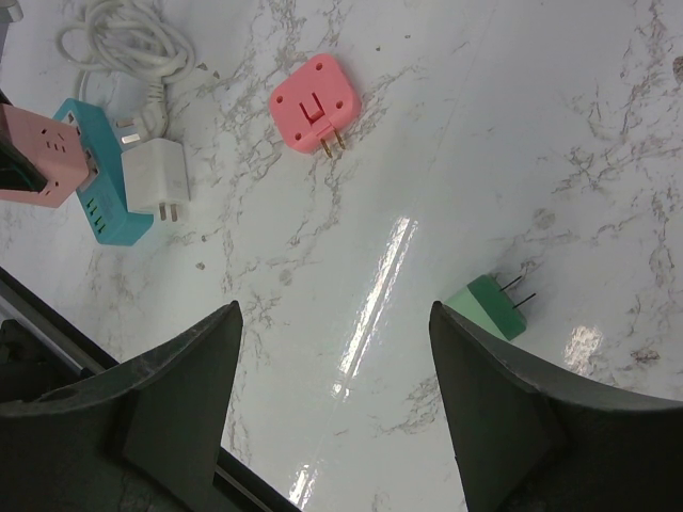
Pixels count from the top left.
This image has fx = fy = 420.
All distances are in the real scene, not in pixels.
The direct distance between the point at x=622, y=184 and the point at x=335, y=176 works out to 18.8 centimetres.
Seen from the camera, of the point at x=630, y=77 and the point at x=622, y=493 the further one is the point at x=630, y=77.
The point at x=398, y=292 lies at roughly 30.0 centimetres from the camera.
